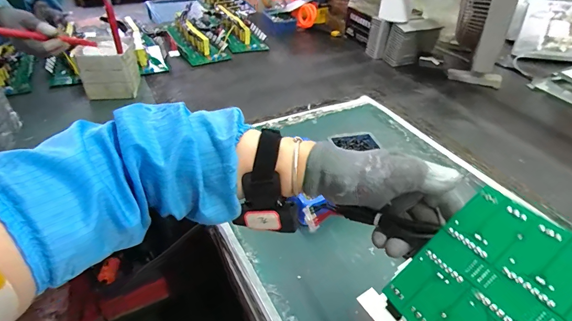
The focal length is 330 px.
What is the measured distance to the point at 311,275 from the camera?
46.3 cm

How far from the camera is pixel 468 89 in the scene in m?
0.994

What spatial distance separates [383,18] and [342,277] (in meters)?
0.822

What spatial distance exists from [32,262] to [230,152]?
157 mm

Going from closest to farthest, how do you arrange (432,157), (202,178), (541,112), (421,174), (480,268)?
(480,268) < (421,174) < (202,178) < (432,157) < (541,112)

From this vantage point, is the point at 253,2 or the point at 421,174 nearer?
the point at 421,174

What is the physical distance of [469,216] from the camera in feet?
0.876

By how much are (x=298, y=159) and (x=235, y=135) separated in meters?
0.062

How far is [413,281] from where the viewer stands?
0.263 m

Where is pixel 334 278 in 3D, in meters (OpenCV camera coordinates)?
(0.067, 0.162, 0.459)

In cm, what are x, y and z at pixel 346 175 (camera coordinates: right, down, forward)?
(5.4, 1.3, 29.2)

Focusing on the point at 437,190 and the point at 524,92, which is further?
the point at 524,92

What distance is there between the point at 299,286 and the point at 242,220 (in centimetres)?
15.5

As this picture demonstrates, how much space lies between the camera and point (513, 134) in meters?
0.785

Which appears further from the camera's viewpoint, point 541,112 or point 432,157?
point 541,112

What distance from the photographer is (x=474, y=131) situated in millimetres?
767

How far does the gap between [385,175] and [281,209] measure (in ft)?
0.397

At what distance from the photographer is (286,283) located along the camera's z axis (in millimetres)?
453

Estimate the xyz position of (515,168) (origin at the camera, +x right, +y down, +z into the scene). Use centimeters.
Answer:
(46.7, 1.6, 66.8)

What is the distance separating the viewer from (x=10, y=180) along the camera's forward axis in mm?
226

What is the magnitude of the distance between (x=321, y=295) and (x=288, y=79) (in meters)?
0.619

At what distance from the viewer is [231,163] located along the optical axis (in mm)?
293

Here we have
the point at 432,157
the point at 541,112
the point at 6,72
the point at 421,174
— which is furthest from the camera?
the point at 541,112
